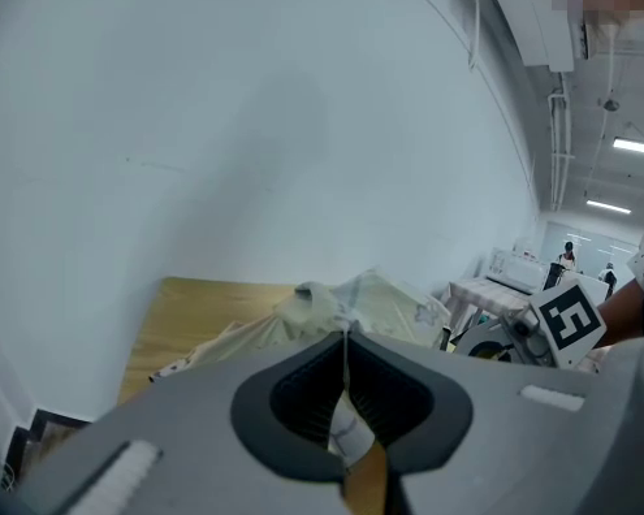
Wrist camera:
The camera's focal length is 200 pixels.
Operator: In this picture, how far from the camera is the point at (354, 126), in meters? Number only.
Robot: 0.502
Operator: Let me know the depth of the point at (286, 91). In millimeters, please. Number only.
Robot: 391
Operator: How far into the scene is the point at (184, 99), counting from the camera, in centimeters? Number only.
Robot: 30.4
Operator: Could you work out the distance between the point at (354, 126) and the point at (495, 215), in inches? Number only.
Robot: 60.7
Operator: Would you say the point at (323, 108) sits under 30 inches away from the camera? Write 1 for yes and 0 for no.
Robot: 1
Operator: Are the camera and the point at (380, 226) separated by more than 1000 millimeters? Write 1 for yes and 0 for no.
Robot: 0
